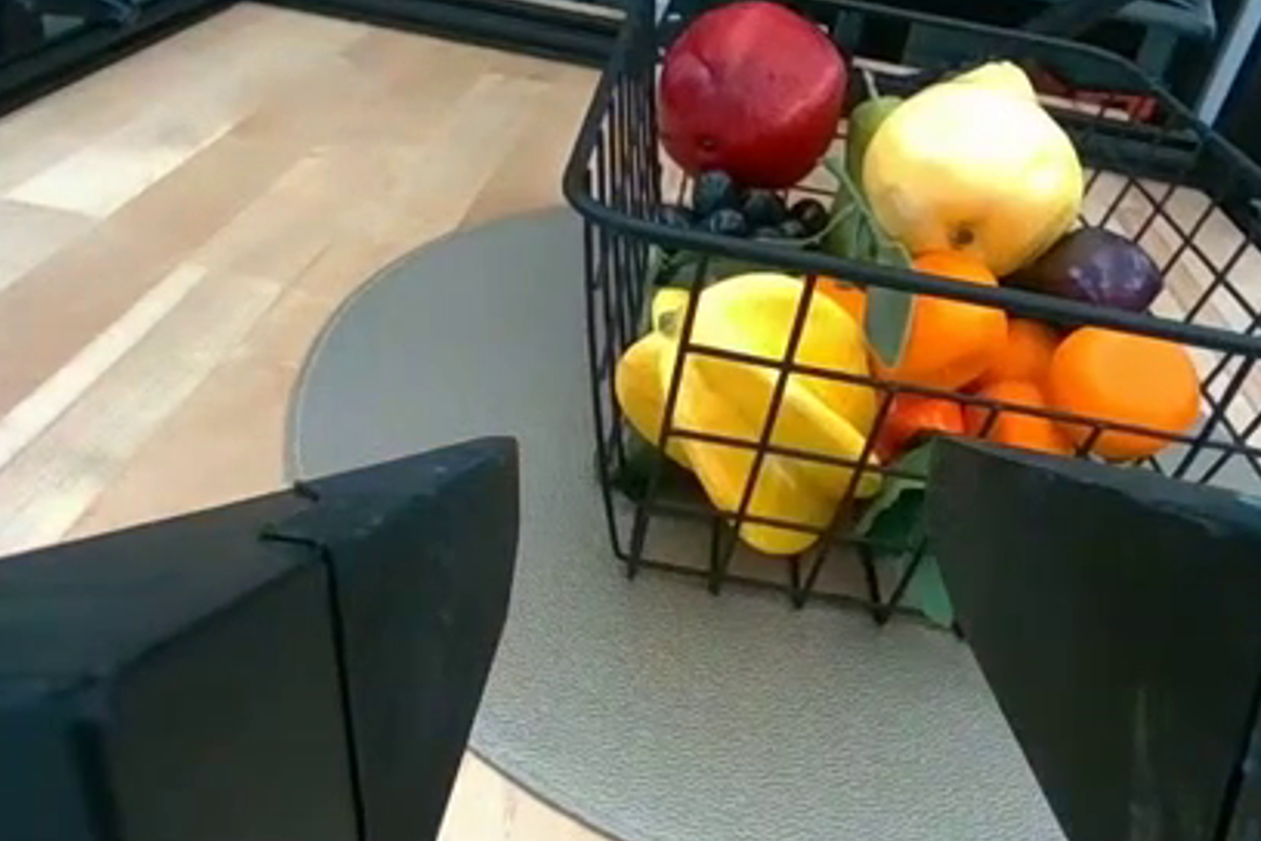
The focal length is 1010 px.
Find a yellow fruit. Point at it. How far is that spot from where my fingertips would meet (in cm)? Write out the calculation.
Where the fingertips would meet: pixel (730, 494), depth ≈ 11.0 cm
Yellow fruit: pixel (975, 165), depth ≈ 35.1 cm
Ahead = object depth − fingertip depth = 35.1 − 11.0 = 24.1 cm
Right of the fingertips ≈ 10.8 cm
Down from the fingertips ≈ -7.3 cm
Total distance = √(ahead² + right² + down²) = √(24.1² + 10.8² + (-7.3)²) = 27.4 cm
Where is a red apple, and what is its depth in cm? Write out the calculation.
Pixel: (755, 72)
Edges: (663, 74), (839, 111)
Size in pixels = √((839 − 663)² + (111 − 74)²) = 180 px
Real size ≈ 8.0 cm
Depth = focal length × real size ÷ size in pixels = 1010 × 8.0 ÷ 180 = 44.9 cm
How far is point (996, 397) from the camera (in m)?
0.31
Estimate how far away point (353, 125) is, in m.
0.65
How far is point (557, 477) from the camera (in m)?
0.36
